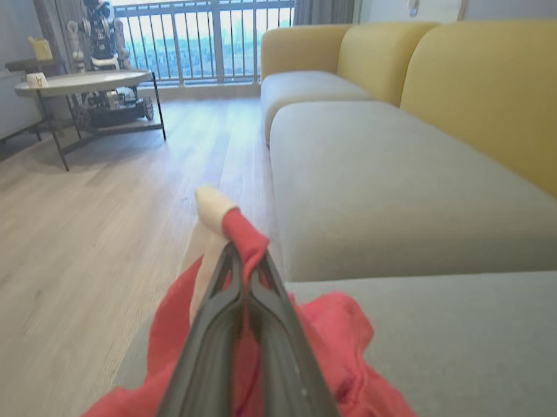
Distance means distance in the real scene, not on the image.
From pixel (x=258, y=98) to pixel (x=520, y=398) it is 137.1 in.
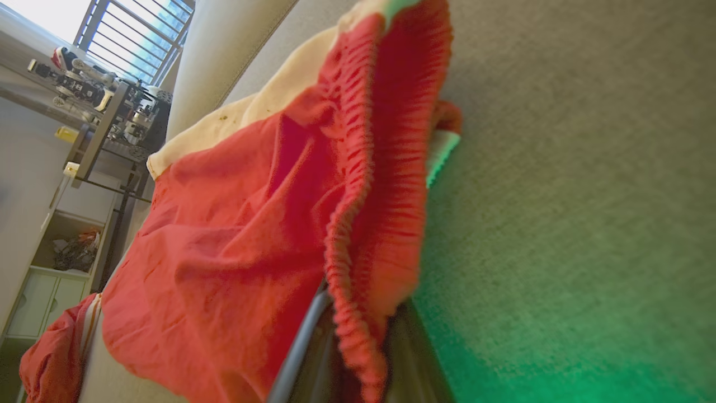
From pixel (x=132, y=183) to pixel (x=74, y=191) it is 21.7 in.
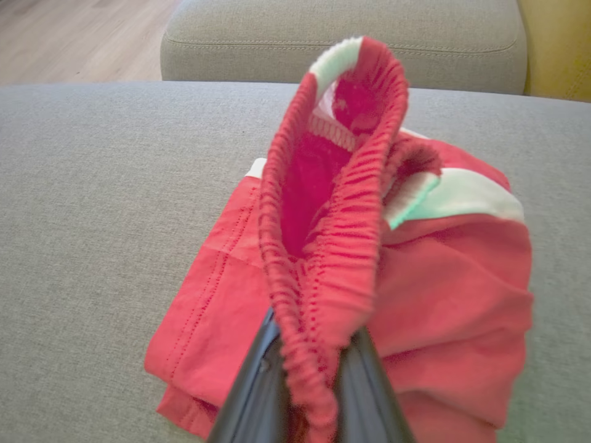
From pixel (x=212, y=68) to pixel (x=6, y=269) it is 15.1 in.
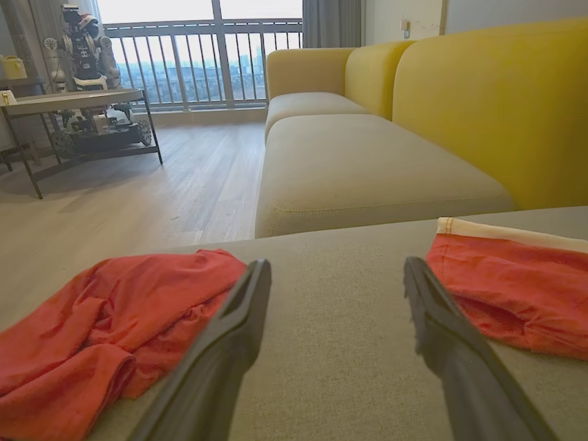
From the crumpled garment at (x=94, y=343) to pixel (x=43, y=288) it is 40.5 in.
